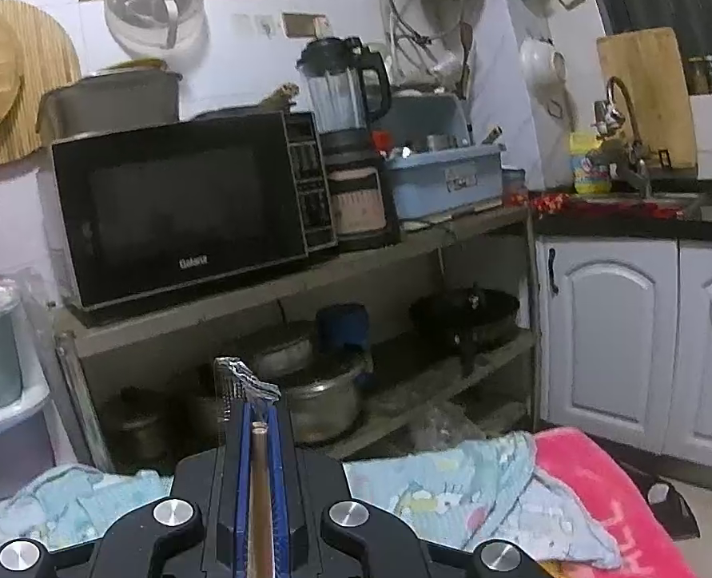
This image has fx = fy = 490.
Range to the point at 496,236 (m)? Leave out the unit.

1.399

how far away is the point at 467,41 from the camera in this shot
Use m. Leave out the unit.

1.490

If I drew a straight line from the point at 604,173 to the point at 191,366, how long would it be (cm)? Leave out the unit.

146.9

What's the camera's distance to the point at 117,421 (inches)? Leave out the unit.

35.0

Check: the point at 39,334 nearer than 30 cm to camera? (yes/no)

No

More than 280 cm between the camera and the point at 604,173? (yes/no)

No

